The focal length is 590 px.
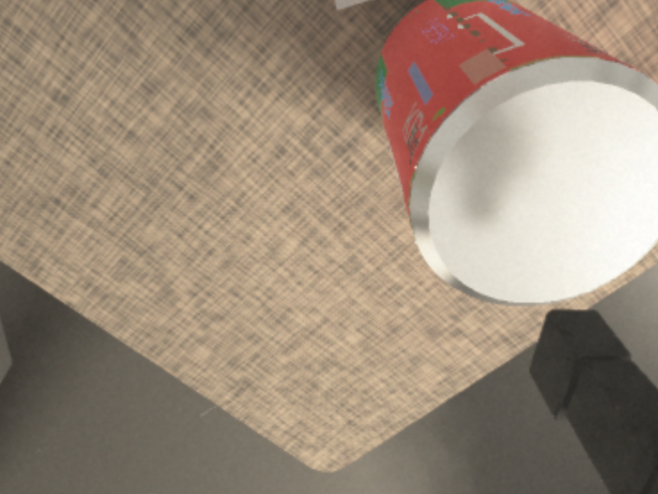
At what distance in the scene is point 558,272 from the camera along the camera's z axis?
15.7cm

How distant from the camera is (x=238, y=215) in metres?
0.283

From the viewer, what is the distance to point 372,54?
0.248 m

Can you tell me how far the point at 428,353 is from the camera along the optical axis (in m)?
0.327

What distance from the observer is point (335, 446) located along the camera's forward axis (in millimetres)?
363

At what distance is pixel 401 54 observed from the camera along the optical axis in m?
0.208

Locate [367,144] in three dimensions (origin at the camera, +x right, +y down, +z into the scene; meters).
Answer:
(0.017, -0.045, 0.267)

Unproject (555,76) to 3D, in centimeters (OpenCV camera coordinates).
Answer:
(4.8, -3.7, 13.3)

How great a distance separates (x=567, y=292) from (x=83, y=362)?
0.884 ft

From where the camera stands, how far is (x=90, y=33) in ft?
0.792

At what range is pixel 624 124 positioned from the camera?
0.137 m

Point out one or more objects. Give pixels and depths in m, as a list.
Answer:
- can [524,151]: 0.140 m
